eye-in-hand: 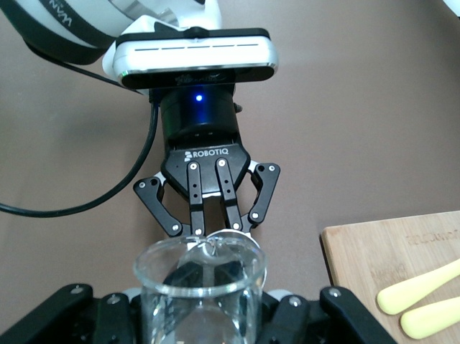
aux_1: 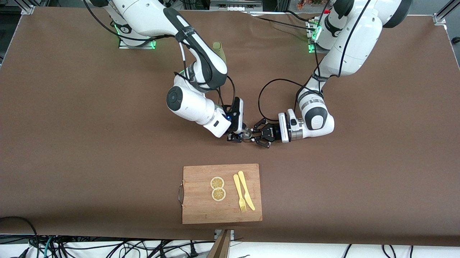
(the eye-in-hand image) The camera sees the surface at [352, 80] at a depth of 433 mm.
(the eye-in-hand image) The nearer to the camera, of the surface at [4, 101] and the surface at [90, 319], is the surface at [90, 319].
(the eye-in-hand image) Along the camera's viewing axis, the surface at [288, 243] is 315 mm out.
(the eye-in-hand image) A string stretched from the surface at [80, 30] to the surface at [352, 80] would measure 378 mm.
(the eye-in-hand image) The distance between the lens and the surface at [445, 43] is 464 mm.
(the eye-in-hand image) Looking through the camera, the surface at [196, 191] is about 201 mm away.
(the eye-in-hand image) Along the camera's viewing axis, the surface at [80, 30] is 218 mm out.
